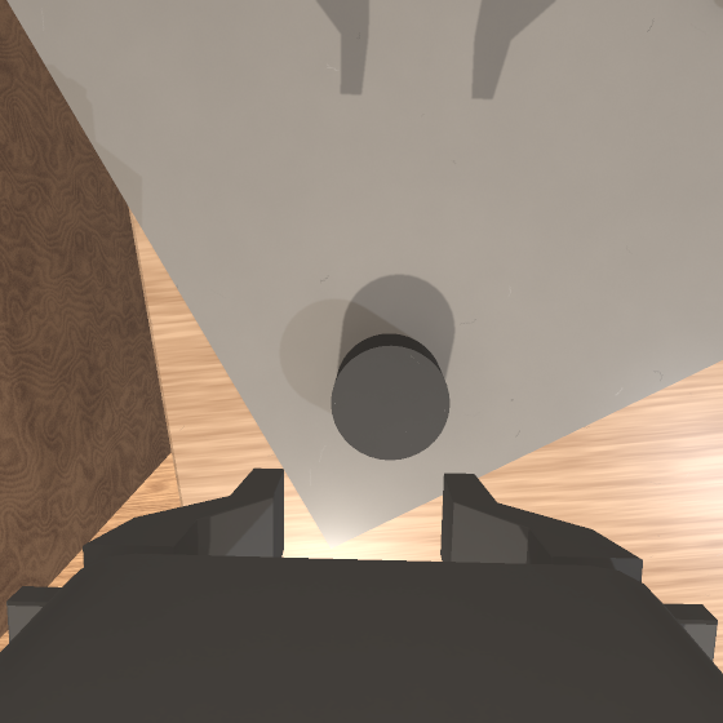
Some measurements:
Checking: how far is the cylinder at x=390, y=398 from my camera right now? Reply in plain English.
About 10.7 inches from the camera.
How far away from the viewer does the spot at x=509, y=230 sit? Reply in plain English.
11.3 inches.
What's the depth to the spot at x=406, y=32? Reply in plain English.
Roughly 10.7 inches.
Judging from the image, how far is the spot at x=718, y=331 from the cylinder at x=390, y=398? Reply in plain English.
The distance is about 6.1 inches.
